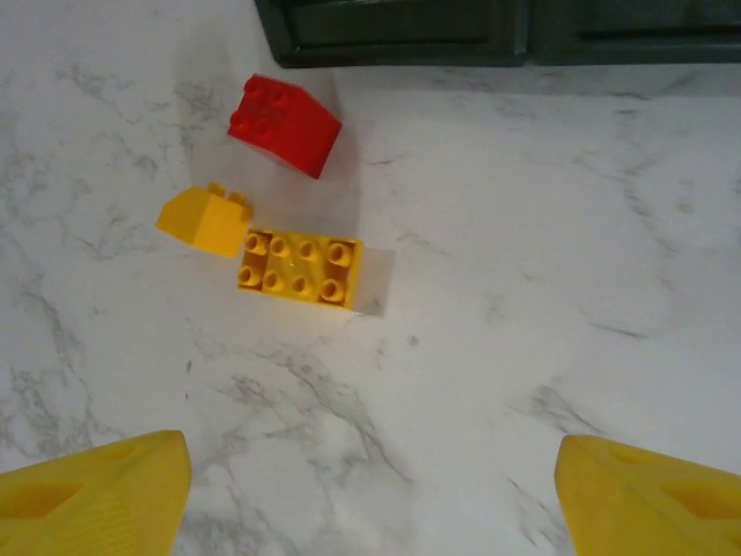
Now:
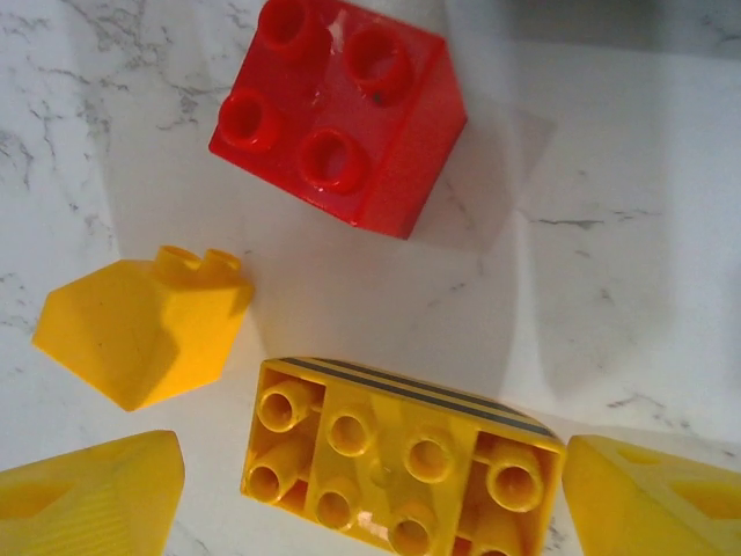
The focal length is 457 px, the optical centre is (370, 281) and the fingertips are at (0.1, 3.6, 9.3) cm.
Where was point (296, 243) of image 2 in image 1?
[270, 187]
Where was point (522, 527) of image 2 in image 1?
[344, 275]
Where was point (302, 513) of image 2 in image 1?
[261, 289]
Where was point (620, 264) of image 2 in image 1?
[400, 177]
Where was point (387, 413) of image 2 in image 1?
[294, 238]
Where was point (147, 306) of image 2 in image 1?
[202, 201]
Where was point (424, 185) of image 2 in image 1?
[319, 151]
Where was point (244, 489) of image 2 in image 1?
[239, 284]
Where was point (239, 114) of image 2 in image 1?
[236, 118]
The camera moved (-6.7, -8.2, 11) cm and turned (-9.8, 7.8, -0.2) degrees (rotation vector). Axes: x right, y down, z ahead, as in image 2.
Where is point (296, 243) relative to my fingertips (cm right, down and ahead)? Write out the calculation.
Match in image 1: (270, 187)
Lens distortion: small
Without the rotation = (270, 187) rotated by (9.8, -7.8, 0.2) degrees = (195, 95)
Shift in y = 95 - 243 = -148 px
Pixels from centre = 95 - 281 = -186 px
Depth = (focal length · move down - pixels from centre · move ahead) / shift = (457 · (-8.2) - (-186) · 11) / (-148) = (-3747.4 - (-2046)) / (-148) = -1701.4 / (-148) = 11.5 cm
Right of the camera = (x - centre x) · depth / focal length = (296 - 370) · 11.5 / 457 = -1.9 cm
Down from the camera = (y - centre y) · depth / focal length = (243 - 281) · 11.5 / 457 = -1.0 cm
Offset = (right, down, depth) - fingertips = (-1.9, -1.0, 11.5) - (0.1, 3.6, 9.3) = (-2.0, -4.6, 2.2) cm
Is that point where the fingertips would close? no
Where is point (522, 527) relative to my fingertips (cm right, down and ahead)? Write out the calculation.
Match in image 1: (344, 275)
Lens distortion: small
Without the rotation = (344, 275) rotated by (9.8, -7.8, 0.2) degrees = (280, 195)
Shift in y = 195 - 527 = -332 px
Pixels from centre = 195 - 281 = -86 px
Depth = (focal length · move down - pixels from centre · move ahead) / shift = (457 · (-8.2) - (-86) · 11) / (-332) = (-3747.4 - (-946)) / (-332) = -2801.4 / (-332) = 8.4 cm
Right of the camera = (x - centre x) · depth / focal length = (522 - 370) · 8.4 / 457 = 2.8 cm
Down from the camera = (y - centre y) · depth / focal length = (527 - 281) · 8.4 / 457 = 4.5 cm
Offset = (right, down, depth) - fingertips = (2.8, 4.5, 8.4) - (0.1, 3.6, 9.3) = (2.7, 0.9, -0.9) cm
Is that point where the fingertips would close? maybe
